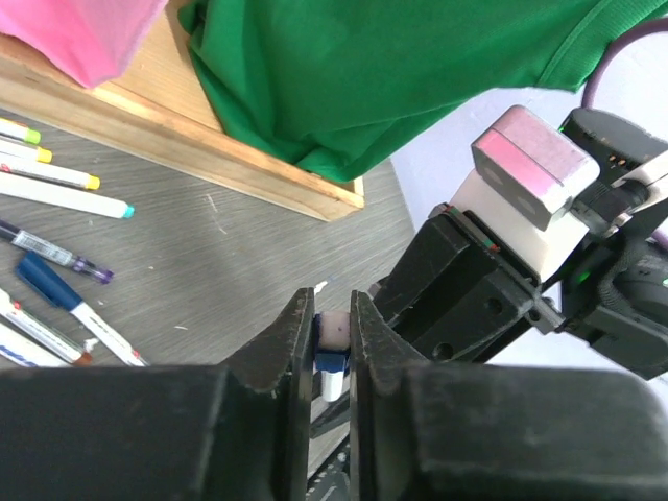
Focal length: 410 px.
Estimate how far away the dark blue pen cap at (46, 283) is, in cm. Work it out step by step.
Actual size ≈ 3.9 cm
Endpoints: (23, 260), (72, 309)
Size in pixels = √((72 − 23)² + (309 − 260)²) = 69 px
Distance = focal length × actual size ÷ size in pixels = 410 × 3.9 ÷ 69 = 23.2 cm
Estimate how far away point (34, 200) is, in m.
0.255
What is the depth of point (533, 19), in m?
0.241
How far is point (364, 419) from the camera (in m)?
0.066
